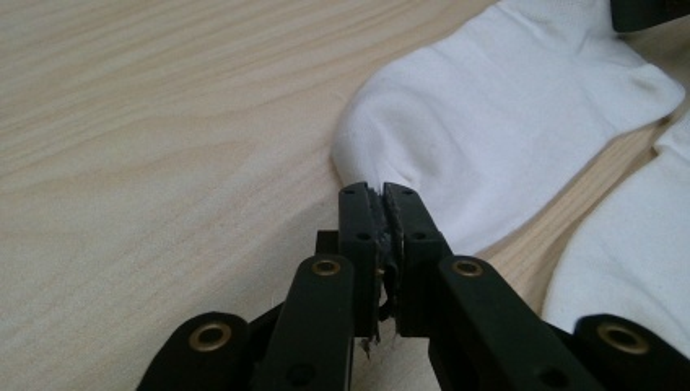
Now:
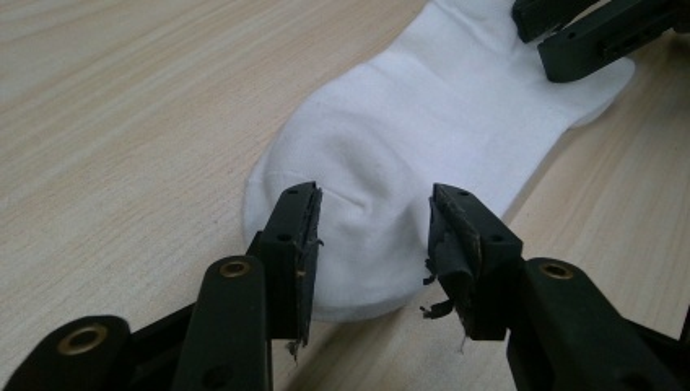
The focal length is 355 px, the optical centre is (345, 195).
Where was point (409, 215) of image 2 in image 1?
moved
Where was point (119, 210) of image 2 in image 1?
hidden
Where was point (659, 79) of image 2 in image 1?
out of view
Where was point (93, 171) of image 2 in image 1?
hidden
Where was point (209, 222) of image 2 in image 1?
hidden
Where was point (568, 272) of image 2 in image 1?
on the gripper
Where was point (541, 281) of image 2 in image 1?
on the gripper
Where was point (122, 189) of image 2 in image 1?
hidden
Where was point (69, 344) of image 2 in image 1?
on the gripper
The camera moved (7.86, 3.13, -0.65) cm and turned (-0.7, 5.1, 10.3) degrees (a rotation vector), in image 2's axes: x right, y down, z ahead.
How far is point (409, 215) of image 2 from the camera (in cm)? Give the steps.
Same point in image 1: it moved, so can't triangulate
Estimated depth ≈ 10.3 cm
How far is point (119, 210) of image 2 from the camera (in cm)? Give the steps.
Same point in image 1: hidden, so can't triangulate
Estimated depth ≈ 11.3 cm
